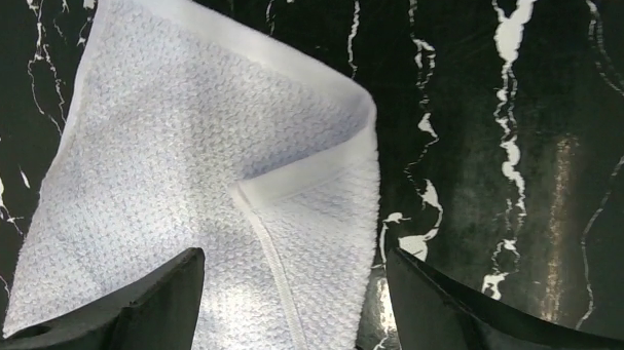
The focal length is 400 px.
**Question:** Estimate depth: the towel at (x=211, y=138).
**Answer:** approx. 19.8 centimeters

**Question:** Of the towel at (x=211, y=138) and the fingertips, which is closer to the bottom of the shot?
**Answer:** the fingertips

